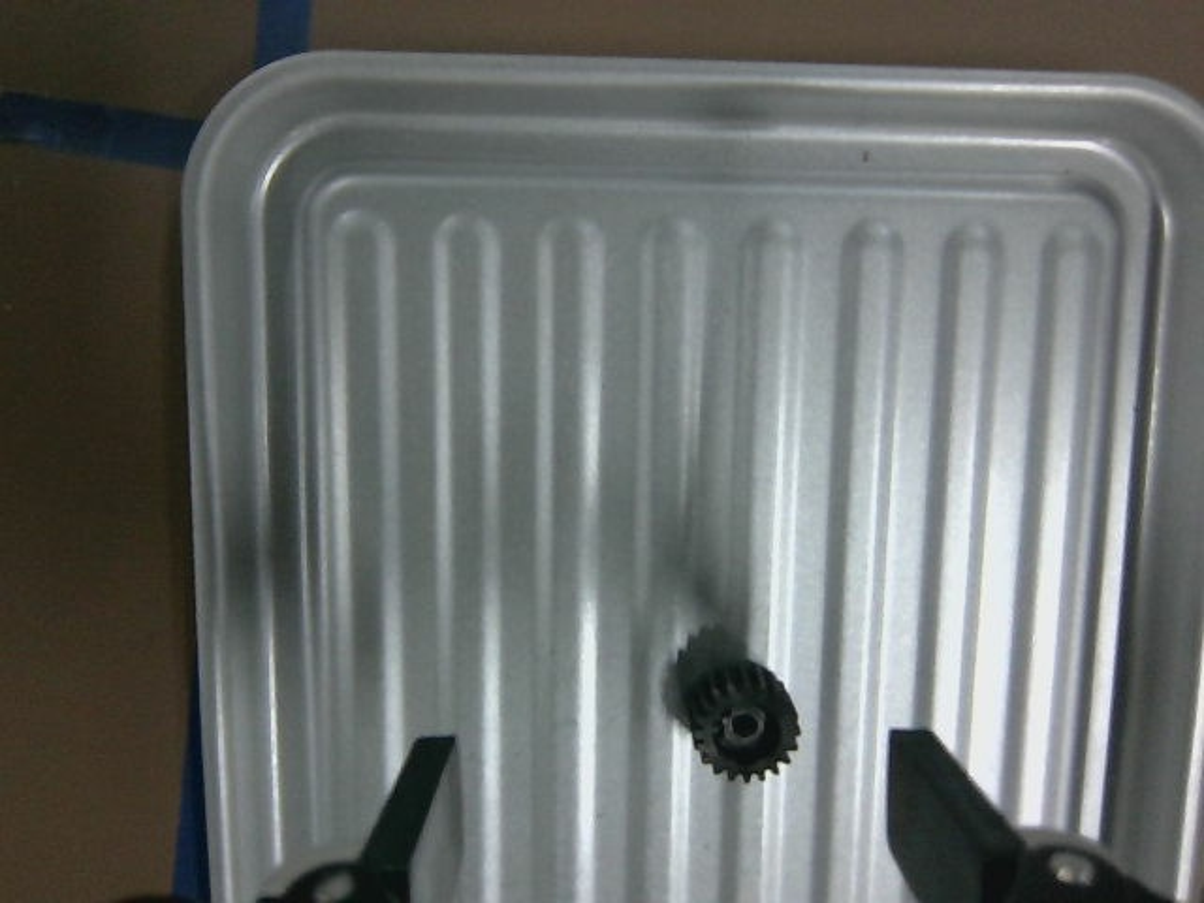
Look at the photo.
In reality, the small black toothed bearing gear near column 742, row 715 is 0.021 m wide.
The small black toothed bearing gear near column 742, row 715 lies at roughly 0.178 m from the camera.
